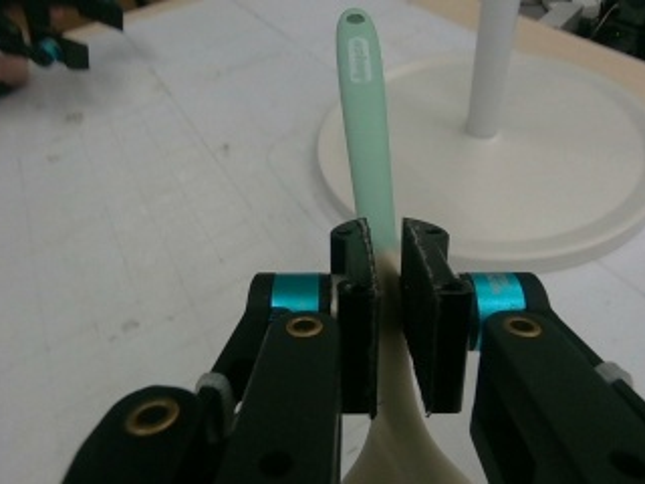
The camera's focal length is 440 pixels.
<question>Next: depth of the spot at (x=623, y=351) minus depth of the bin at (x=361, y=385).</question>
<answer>no bin in view</answer>
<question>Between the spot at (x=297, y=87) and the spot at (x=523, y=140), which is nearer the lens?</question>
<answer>the spot at (x=523, y=140)</answer>
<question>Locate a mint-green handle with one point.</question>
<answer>(x=365, y=122)</answer>
